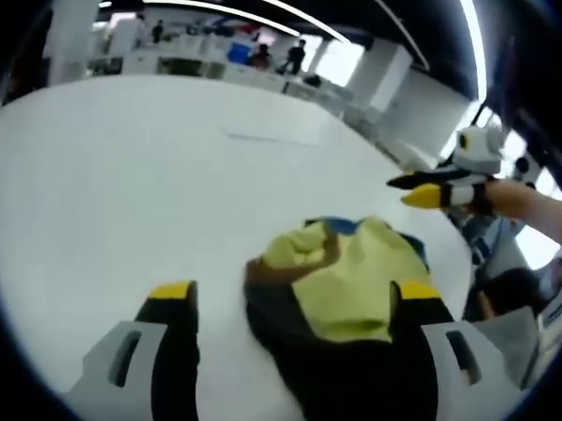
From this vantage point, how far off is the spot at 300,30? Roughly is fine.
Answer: 5.2 m
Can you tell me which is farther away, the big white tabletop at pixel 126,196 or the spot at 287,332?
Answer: the big white tabletop at pixel 126,196
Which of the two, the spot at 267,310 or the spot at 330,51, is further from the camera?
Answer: the spot at 330,51
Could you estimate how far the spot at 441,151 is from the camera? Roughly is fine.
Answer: 3.4 m
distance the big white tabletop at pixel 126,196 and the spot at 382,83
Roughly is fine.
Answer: 4.6 m
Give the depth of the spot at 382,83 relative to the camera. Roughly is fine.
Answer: 3.1 m
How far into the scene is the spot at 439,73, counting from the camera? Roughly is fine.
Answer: 2.8 m
